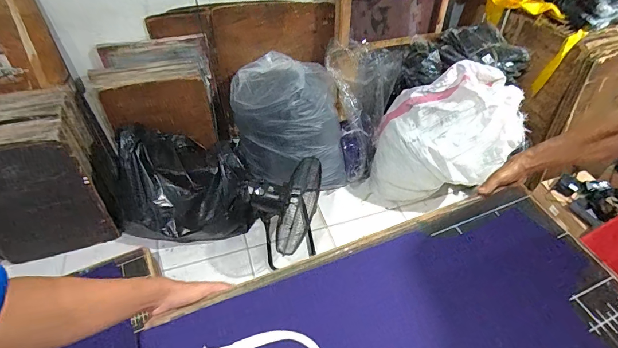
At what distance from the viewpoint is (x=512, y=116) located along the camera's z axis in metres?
1.43

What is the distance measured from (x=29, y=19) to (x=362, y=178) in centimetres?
160.4

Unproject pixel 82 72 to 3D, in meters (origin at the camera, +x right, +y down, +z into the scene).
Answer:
(-1.000, -0.449, 1.569)

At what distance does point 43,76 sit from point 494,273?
1.81 metres

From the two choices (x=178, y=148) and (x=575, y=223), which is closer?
(x=575, y=223)

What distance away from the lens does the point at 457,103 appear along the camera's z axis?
152.3 centimetres

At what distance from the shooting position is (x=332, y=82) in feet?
6.06

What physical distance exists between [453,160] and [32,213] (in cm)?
182.4

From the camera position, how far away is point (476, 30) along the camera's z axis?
5.959ft

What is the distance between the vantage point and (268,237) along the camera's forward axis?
5.556ft

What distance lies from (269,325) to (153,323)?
18.8 centimetres

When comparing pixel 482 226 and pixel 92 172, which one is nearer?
pixel 482 226

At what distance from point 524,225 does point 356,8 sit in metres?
1.43

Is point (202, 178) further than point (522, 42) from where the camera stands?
No

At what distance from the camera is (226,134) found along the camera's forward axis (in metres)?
2.14

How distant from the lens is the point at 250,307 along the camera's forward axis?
0.59m

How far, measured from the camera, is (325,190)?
1.94 meters

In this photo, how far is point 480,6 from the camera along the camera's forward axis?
1.95 m

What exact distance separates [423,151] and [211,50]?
1138mm

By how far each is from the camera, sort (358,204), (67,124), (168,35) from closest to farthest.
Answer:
(67,124) → (168,35) → (358,204)

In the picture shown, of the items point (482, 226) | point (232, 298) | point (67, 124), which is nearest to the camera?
point (232, 298)

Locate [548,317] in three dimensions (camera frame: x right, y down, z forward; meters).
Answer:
(0.405, 0.242, 0.583)

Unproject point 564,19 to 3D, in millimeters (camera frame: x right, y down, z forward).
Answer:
(1187, -717, 1603)
